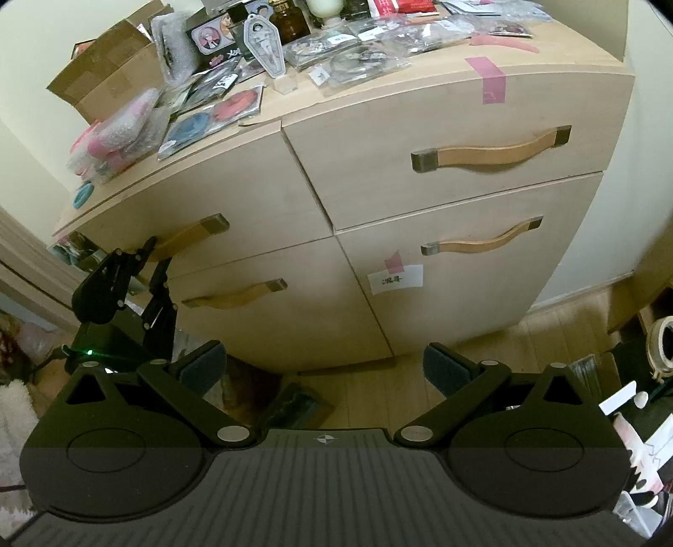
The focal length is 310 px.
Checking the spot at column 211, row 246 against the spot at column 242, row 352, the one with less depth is the spot at column 211, row 246.
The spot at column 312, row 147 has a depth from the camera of 0.260 m.
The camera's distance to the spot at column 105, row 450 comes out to 0.041 m.
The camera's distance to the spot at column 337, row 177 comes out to 0.294 m.
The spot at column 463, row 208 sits 0.341 m from the camera.
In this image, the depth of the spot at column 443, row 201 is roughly 0.330 m.
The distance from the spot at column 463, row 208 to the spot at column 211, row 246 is 0.305 m.
